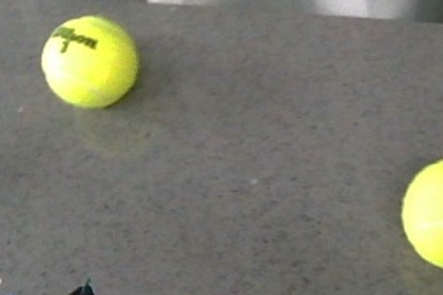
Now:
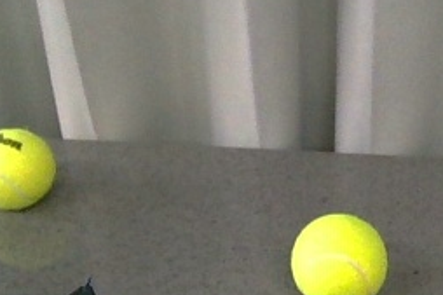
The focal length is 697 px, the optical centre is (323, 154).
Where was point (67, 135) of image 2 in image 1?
out of view
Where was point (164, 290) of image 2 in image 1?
[262, 223]
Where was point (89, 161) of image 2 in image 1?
[176, 35]
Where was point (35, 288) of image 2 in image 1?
[127, 213]
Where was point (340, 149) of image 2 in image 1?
out of view
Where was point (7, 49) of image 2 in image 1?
out of view
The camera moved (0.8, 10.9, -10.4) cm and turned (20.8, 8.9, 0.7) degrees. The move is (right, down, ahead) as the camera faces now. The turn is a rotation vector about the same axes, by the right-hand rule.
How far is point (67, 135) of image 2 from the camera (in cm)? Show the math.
Match in image 1: out of view, so can't triangulate
Depth by eye: about 71.7 cm
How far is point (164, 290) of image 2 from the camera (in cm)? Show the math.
Match in image 1: (262, 223)
Lens distortion: small
Without the rotation = (262, 223) rotated by (-20.8, -8.9, -0.7) degrees = (138, 509)
Disparity in y = 509 - 290 = 219 px
Pixels from centre = 509 - 154 = 355 px
Depth = (focal length * move down - pixels from centre * move ahead) / disparity = (697 * 10.9 - 355 * (-10.4)) / 219 = (7597.3 - (-3692)) / 219 = 11289.3 / 219 = 51.5 cm
